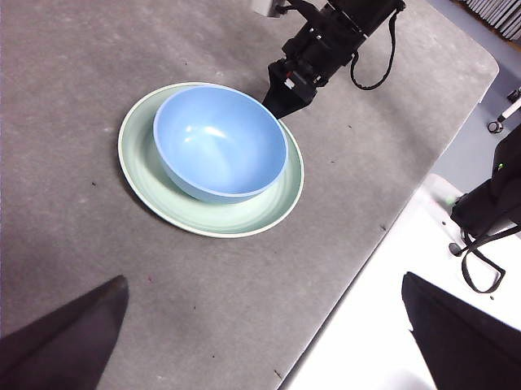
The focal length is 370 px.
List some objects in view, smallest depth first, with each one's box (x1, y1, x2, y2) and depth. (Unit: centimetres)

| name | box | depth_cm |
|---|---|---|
| light green plate | [118, 83, 304, 238] | 37.9 |
| blue bowl | [154, 84, 288, 203] | 42.9 |

